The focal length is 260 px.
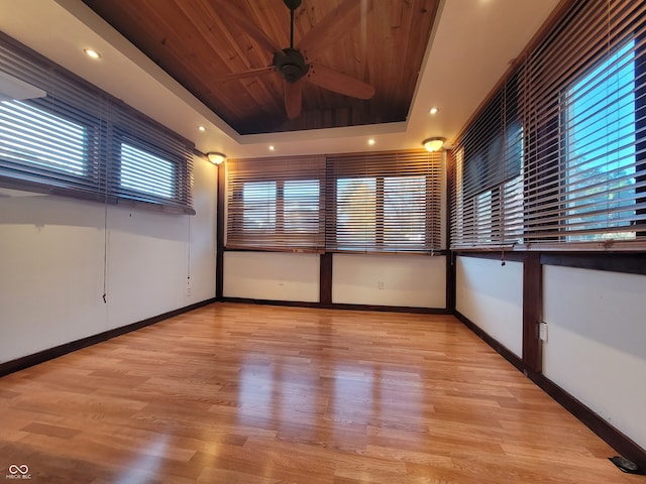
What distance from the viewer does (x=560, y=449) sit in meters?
1.28

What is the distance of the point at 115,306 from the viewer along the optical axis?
9.00 feet

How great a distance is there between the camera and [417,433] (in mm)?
1384

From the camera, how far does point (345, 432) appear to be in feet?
4.54

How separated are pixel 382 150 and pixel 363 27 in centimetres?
172

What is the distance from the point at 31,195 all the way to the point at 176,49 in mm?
1746

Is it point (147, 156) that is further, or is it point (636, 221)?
point (147, 156)

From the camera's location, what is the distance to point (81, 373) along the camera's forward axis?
6.42 ft

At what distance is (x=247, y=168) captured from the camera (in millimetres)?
4359

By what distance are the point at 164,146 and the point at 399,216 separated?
329cm

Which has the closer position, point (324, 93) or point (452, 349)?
point (452, 349)

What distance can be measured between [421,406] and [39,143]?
342cm

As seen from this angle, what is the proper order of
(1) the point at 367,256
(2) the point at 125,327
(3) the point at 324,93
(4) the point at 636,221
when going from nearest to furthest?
1. (4) the point at 636,221
2. (2) the point at 125,327
3. (3) the point at 324,93
4. (1) the point at 367,256

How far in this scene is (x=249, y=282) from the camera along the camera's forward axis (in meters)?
4.39

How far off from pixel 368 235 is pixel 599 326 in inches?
107

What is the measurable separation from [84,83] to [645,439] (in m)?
4.44

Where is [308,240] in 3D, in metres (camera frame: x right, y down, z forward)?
(-0.23, -0.02, 4.12)

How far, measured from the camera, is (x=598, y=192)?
133cm

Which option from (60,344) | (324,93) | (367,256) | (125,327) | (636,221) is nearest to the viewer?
(636,221)

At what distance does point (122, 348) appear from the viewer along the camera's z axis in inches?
96.1

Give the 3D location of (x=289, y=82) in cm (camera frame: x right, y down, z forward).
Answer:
(-26, -122, 198)

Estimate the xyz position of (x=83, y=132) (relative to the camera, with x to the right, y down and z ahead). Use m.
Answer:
(-2.21, -1.01, 2.39)

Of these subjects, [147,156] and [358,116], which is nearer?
[147,156]
